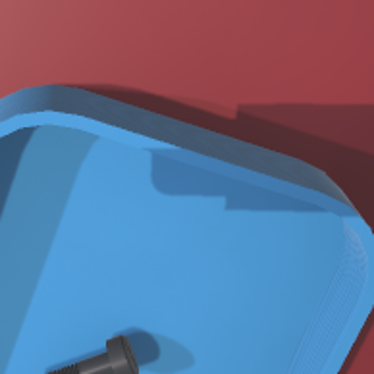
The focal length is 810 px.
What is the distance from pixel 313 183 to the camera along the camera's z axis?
9.93 inches

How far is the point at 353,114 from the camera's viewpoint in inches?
10.54

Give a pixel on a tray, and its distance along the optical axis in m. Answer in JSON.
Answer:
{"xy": [140, 268], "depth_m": 0.278}

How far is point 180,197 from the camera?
26.9 cm

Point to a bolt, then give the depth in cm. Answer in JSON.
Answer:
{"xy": [91, 369], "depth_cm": 27.8}

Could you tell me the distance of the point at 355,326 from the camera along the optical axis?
0.267 meters
